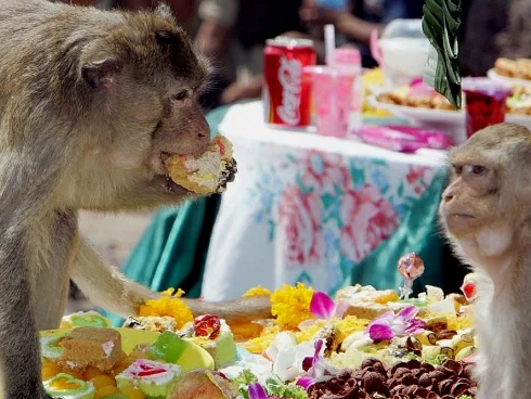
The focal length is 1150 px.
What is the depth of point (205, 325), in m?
3.029
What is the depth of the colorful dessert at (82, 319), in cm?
314.6
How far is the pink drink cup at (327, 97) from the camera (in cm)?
446.1
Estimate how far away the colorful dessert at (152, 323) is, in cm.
316.2
